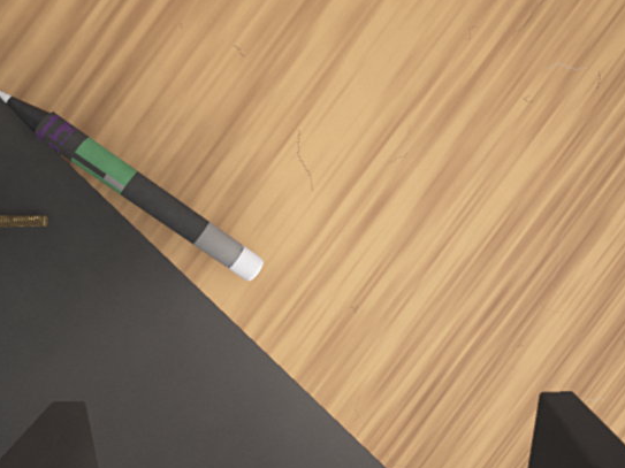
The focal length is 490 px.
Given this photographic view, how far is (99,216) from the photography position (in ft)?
0.553

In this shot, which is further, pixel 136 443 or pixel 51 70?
pixel 136 443

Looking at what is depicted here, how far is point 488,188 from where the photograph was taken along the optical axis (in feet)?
0.658

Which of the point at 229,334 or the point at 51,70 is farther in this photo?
the point at 229,334

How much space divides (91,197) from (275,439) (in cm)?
11.8

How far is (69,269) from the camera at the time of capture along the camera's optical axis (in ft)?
0.555

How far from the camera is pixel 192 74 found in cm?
16.8

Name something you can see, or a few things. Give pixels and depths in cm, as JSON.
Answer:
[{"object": "pen", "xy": [136, 188], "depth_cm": 16.0}]

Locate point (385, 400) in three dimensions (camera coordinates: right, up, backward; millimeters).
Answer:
(31, -71, -206)

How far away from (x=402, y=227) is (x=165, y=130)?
0.097 m

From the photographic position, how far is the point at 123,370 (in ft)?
0.588

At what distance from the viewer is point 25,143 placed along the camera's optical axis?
16.0cm

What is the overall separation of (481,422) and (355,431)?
6.0cm

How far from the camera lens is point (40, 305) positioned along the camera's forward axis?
0.169 m

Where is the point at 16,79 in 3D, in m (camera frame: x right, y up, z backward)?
(-0.096, 0.050, -0.156)

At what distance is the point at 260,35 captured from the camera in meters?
0.171

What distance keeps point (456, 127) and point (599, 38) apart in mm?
72
